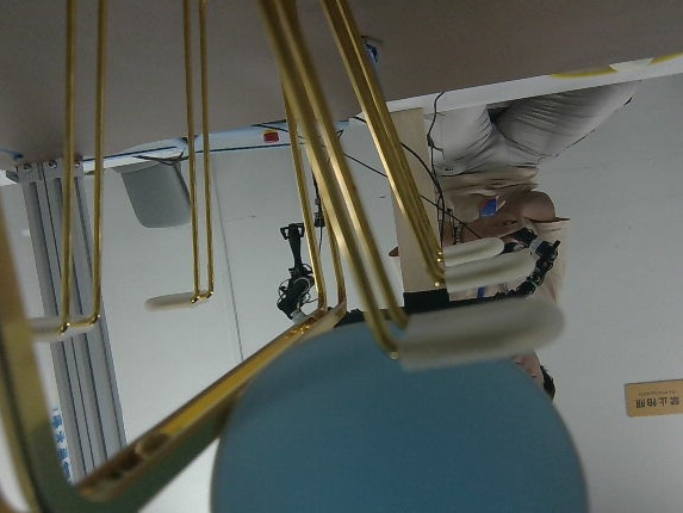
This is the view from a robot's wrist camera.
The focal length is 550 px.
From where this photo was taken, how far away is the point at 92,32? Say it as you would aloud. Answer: thirty-three centimetres
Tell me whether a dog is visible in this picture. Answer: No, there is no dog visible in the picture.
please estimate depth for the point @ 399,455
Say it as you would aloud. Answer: twelve centimetres
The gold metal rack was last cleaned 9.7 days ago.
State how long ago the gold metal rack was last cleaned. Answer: The gold metal rack was last cleaned 9.7 days ago.
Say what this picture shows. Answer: An upside-down view shows a gold metal rack with pale-tipped prongs, a large rounded blue object close to the camera, and a person in a light-coloured shirt near black robotic equipment in a white-walled room.
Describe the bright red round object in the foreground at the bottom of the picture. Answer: The round object in the foreground at the bottom is blue, not red.
